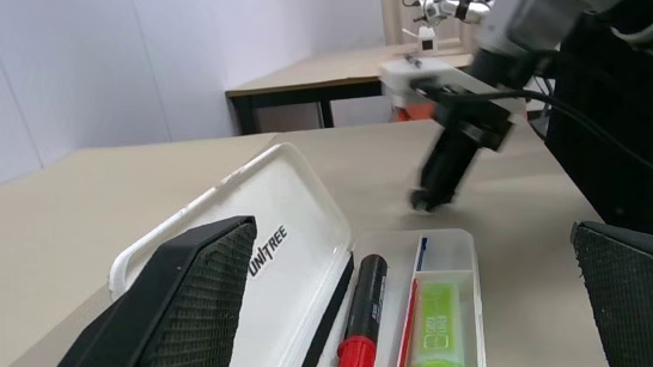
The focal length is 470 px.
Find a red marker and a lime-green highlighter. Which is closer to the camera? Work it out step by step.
Red marker: pixel (358, 329), depth ≈ 24.8 cm
Lime-green highlighter: pixel (439, 365), depth ≈ 21.7 cm
Depths: 21.7 < 24.8
Closer: lime-green highlighter
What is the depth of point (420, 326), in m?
0.248
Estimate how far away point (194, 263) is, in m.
0.073
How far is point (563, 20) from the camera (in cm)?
33.1
